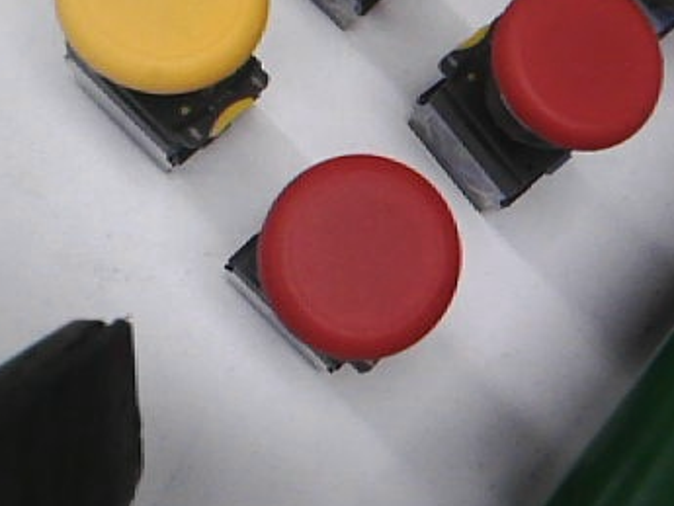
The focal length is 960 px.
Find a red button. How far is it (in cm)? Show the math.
Position in the image: (358, 251)
Edge pixels: (289, 328), (431, 185)
Size in pixels = sqrt((431 - 289)**2 + (328 - 185)**2) = 202 px
Real size ~ 3.8 cm
Depth = focal length * real size / size in pixels = 960 * 3.8 / 202 = 18.1 cm
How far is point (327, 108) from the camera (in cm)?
26.0
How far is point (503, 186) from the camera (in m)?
0.241
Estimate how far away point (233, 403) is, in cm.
23.6
